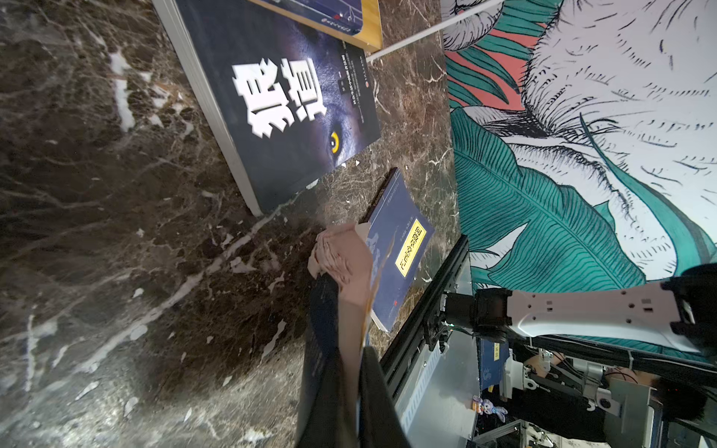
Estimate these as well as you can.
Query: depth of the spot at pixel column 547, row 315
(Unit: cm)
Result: 39.2
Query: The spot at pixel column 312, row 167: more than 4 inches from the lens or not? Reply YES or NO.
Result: YES
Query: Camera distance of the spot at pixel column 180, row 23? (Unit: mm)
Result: 146
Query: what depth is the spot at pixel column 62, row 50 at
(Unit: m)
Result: 0.120
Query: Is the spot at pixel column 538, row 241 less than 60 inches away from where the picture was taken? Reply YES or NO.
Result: YES
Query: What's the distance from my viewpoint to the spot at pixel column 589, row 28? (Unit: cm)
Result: 53.4
